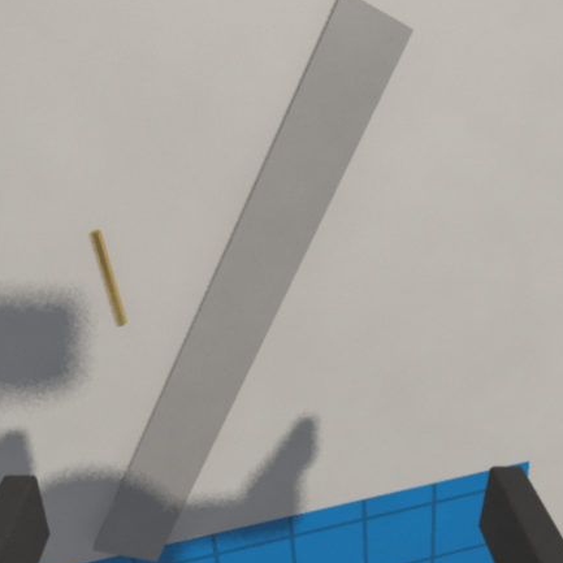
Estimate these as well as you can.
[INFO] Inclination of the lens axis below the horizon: 65°
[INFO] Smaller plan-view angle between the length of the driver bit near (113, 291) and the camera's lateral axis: 81°
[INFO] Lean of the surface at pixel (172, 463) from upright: 90°
